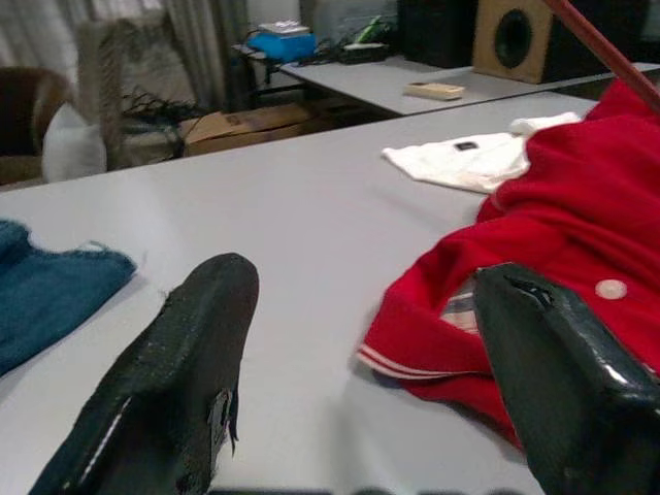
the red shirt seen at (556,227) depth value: 24 cm
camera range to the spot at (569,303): 7 cm
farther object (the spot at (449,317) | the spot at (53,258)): the spot at (53,258)
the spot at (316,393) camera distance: 24 cm
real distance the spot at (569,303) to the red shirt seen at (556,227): 19 cm
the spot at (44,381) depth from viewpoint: 25 cm
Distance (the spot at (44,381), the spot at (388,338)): 21 cm
